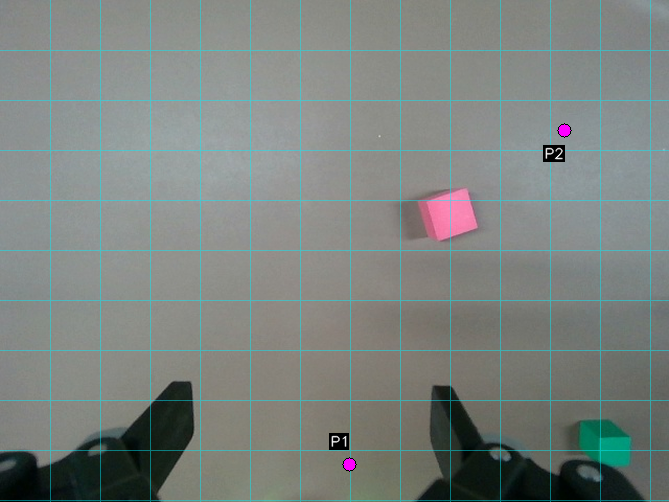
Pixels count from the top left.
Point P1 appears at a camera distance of 0.687 m.
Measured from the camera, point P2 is 0.610 m away.
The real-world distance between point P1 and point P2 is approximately 0.641 m.
